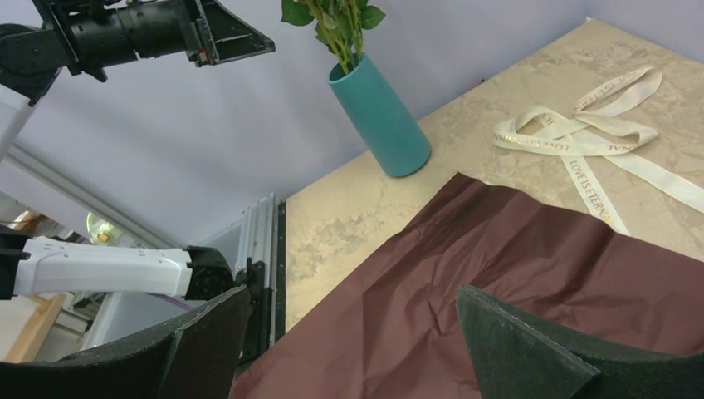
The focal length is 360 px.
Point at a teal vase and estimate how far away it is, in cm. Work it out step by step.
Position in the image: (382, 120)
Endpoints: (357, 130), (401, 101)
Span in the image = √((401 − 357)² + (130 − 101)²) = 53 px
Actual span ≈ 8.5 cm
Distance = focal length × actual span ÷ span in the image = 360 × 8.5 ÷ 53 = 57.7 cm
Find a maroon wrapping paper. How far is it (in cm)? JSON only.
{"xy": [374, 345], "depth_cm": 47.7}
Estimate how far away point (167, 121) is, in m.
0.711
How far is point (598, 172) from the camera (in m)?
0.462
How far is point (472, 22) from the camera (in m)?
0.662
